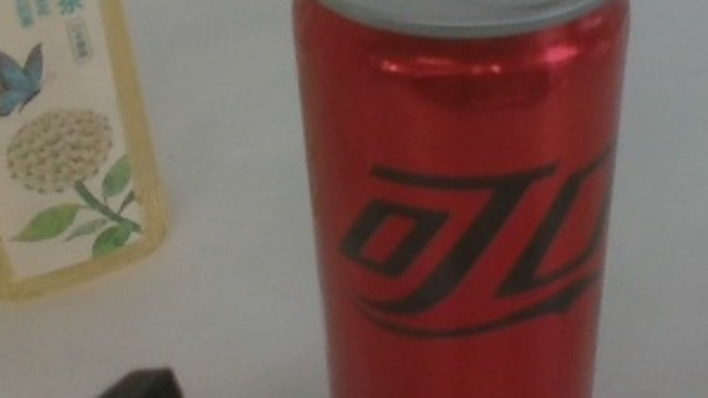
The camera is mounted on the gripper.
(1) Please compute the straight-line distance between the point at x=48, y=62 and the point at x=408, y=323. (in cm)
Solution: 15 centimetres.
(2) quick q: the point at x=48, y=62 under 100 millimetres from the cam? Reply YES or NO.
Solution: NO.
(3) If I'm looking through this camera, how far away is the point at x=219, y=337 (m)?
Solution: 0.33 metres.
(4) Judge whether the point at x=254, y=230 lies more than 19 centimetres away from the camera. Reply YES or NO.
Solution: YES.
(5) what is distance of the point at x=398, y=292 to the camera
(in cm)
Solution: 19 centimetres.
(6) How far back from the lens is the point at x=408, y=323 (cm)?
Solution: 19 centimetres.
